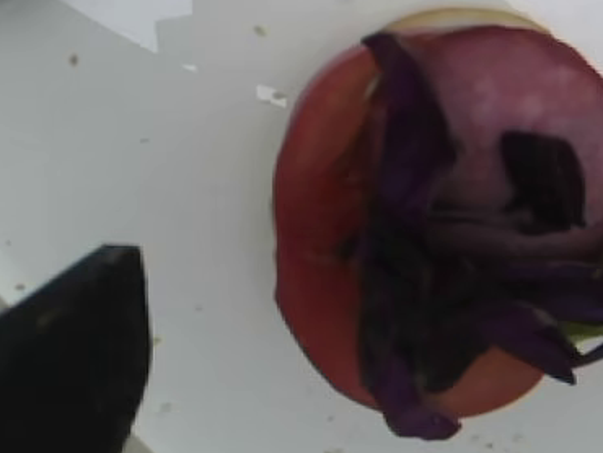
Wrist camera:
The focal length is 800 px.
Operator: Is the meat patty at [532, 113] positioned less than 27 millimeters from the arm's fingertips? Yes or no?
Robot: no
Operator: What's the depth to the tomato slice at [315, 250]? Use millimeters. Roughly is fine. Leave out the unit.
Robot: 177
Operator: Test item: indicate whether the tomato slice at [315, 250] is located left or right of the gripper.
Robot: left
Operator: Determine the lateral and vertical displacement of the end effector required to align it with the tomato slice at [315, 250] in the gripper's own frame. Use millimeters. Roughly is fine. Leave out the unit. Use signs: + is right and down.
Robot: (-20, 23)
